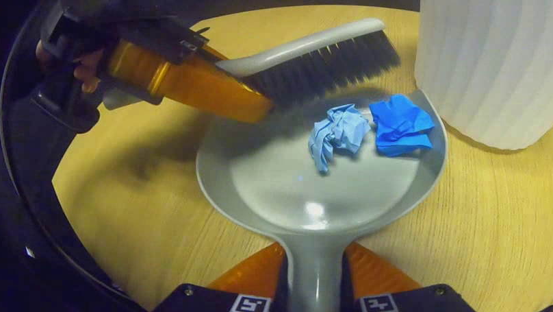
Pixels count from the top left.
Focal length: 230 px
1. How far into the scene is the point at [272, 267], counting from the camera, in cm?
Estimated at 11.1 cm.
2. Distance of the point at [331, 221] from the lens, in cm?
16.5 cm, roughly.
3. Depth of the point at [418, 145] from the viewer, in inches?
It's roughly 6.0 in from the lens.
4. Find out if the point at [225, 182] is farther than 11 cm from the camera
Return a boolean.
true
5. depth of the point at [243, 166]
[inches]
Approximately 8.1 in.
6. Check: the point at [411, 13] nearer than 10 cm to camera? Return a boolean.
false
